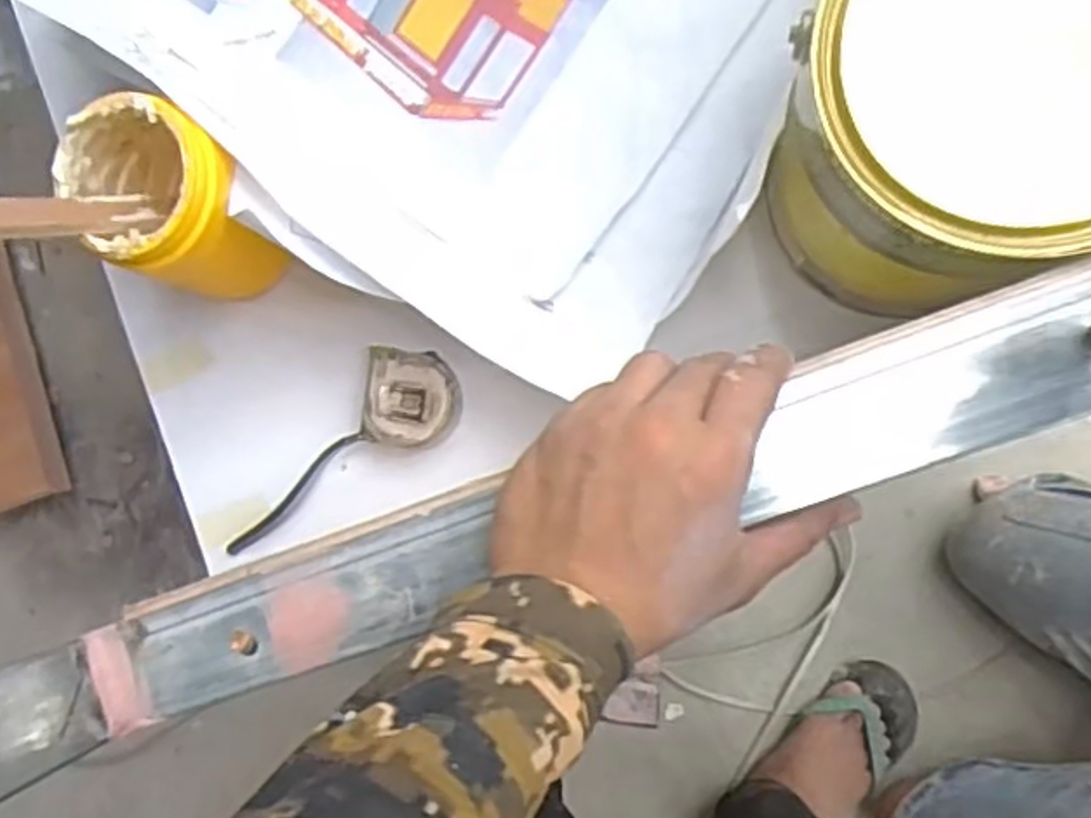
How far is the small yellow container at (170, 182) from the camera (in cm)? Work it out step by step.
Edges: (107, 95), (232, 301)
True span ≈ 14.5 cm
Apparent span = sqrt((232 - 107)^2 + (301 - 95)^2) = 241 px
Focal length ≈ 970 px
Distance from the camera = focal length * true span / apparent span = 970 * 14.5 / 241 = 58.4 cm
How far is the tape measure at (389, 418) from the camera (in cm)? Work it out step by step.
Edges: (388, 345), (233, 556)
True span ≈ 17.1 cm
Apparent span = sqrt((388 - 233)^2 + (556 - 345)^2) = 262 px
Distance from the camera = focal length * true span / apparent span = 970 * 17.1 / 262 = 63.3 cm
